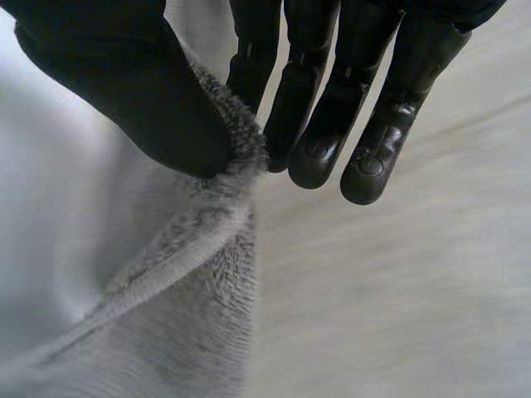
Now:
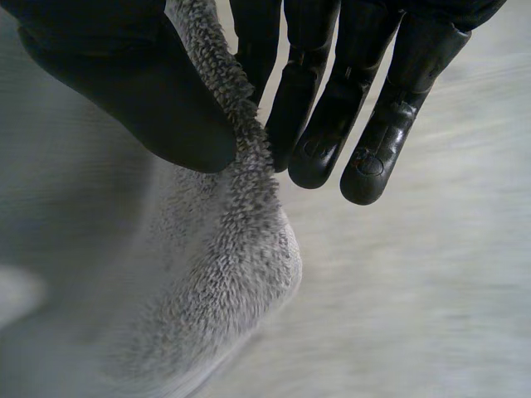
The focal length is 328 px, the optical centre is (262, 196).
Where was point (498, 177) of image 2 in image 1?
out of view
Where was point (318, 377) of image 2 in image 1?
out of view
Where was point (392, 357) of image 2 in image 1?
out of view
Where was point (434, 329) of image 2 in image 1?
out of view
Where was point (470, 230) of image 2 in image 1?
out of view
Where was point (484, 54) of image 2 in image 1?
out of view
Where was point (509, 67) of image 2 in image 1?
out of view
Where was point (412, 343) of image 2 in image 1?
out of view
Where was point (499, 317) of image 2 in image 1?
out of view
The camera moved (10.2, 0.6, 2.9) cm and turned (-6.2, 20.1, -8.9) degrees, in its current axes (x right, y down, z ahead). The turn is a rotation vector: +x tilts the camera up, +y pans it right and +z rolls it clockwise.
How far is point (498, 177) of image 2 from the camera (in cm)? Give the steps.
Same point in image 1: out of view, so can't triangulate
Depth: about 66.4 cm
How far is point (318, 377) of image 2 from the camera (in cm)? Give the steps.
Same point in image 1: out of view, so can't triangulate
Depth: about 48.7 cm
